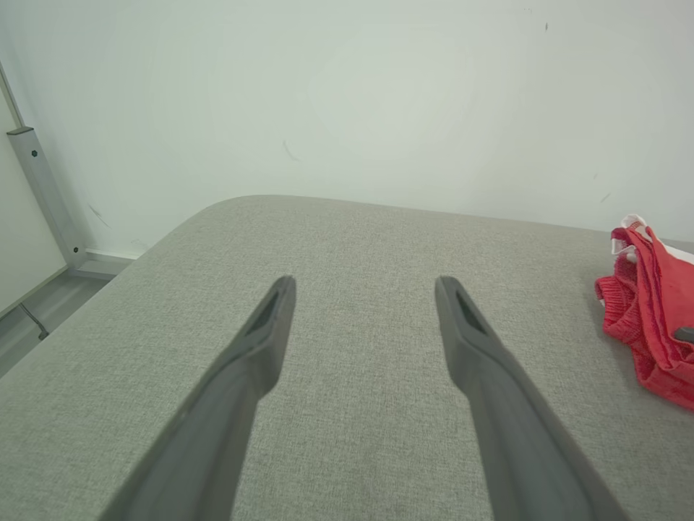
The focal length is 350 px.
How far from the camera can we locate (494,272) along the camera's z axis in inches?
13.30

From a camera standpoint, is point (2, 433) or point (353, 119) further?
point (353, 119)

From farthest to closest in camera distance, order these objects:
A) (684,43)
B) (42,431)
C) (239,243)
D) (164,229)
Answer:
(164,229)
(684,43)
(239,243)
(42,431)

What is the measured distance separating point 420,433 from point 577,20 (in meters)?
0.598

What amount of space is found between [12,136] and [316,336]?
72.6 centimetres

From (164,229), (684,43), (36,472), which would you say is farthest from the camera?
(164,229)

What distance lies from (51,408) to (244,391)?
0.788 ft

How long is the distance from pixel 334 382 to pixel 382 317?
0.233 feet

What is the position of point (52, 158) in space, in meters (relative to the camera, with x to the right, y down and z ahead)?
(-0.598, -0.207, 0.717)

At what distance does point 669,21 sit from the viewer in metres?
0.458

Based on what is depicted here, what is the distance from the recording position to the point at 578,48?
49.4 centimetres

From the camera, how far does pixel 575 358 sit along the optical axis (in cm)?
24.8

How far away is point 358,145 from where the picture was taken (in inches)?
23.98

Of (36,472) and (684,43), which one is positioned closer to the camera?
(36,472)

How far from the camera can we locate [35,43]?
0.614 m

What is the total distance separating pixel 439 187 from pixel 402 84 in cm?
18.1

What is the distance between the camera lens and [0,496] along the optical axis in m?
0.180

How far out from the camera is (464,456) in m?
0.194

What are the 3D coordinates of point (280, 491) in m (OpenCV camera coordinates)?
(-0.036, 0.124, 0.182)

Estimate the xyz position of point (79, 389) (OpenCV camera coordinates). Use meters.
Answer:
(-0.183, 0.089, 0.237)

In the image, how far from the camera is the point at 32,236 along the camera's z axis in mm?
682

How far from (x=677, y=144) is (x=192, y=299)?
0.737 m

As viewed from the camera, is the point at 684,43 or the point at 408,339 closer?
the point at 408,339
